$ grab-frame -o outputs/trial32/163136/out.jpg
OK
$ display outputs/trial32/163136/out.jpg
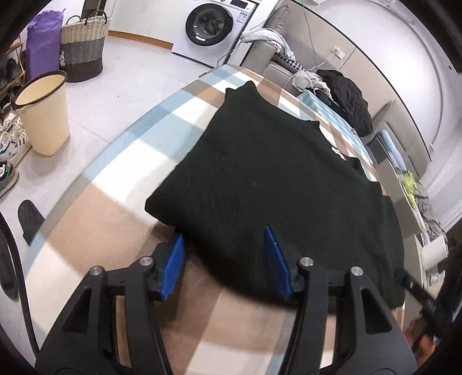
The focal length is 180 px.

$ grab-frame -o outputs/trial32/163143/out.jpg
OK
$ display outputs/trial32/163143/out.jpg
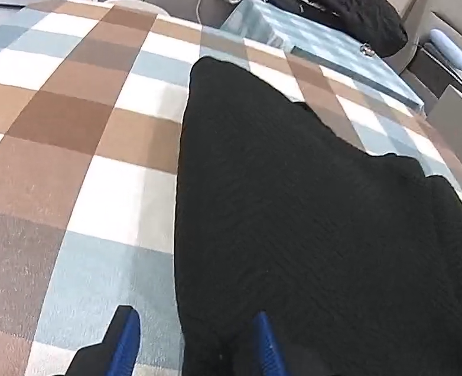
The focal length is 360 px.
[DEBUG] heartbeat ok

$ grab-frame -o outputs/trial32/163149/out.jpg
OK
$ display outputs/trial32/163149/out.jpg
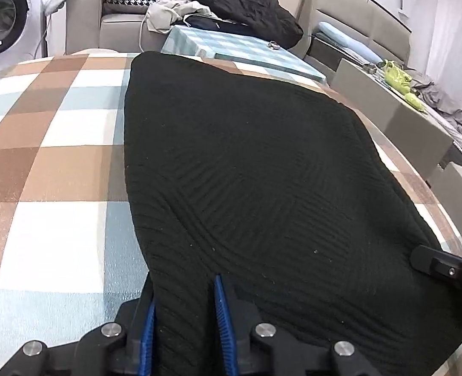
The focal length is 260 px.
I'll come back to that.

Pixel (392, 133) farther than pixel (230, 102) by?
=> Pixel (392, 133) is farther by 0.510 m.
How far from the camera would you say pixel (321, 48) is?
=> Close to 2.396 m.
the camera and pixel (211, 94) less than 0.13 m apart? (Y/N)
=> N
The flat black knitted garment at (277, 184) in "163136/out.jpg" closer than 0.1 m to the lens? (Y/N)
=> N
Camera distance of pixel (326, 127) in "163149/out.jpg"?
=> Roughly 0.245 m.
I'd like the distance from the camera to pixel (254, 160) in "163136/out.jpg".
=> About 0.189 m from the camera.
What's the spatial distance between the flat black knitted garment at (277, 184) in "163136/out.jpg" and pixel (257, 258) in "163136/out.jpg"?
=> Straight line: 0.087 m.
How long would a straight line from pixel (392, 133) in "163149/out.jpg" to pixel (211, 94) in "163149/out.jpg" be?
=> Roughly 0.762 m in a straight line.
